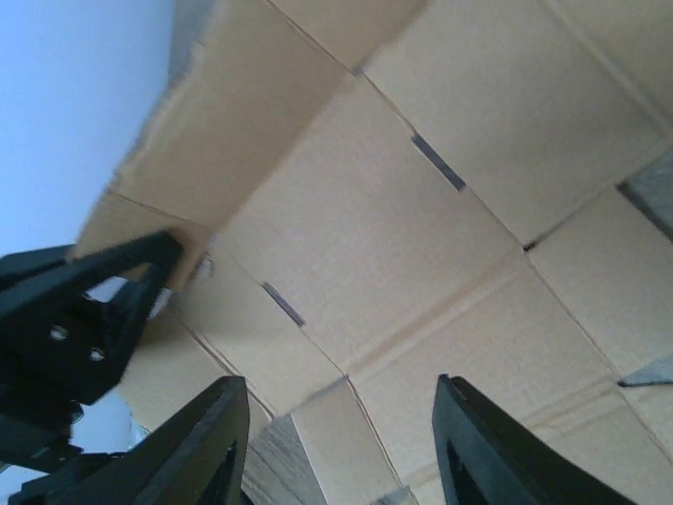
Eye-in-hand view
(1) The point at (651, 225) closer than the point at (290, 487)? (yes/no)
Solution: Yes.
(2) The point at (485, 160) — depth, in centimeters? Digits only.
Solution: 16.1
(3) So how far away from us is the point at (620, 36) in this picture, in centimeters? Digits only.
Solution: 14.1
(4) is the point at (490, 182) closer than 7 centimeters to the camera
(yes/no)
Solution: No.
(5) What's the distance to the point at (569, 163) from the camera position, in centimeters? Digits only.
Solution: 15.1
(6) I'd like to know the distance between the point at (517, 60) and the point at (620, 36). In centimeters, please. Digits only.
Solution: 3.5
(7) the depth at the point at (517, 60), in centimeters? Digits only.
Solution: 14.5
